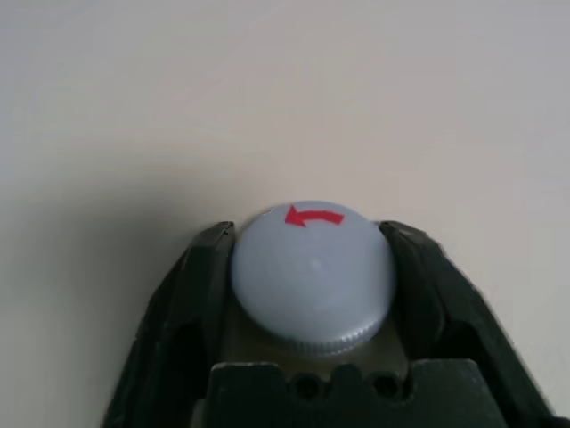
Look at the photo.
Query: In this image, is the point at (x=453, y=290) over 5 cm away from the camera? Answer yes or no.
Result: Yes
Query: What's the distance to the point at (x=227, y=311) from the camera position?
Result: Around 10 cm
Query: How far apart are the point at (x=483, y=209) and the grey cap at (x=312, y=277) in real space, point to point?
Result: Around 8 cm
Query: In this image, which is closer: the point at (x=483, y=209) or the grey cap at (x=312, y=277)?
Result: The grey cap at (x=312, y=277)
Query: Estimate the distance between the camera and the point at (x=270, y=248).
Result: Around 10 cm
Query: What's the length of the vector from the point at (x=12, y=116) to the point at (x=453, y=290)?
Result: Around 18 cm
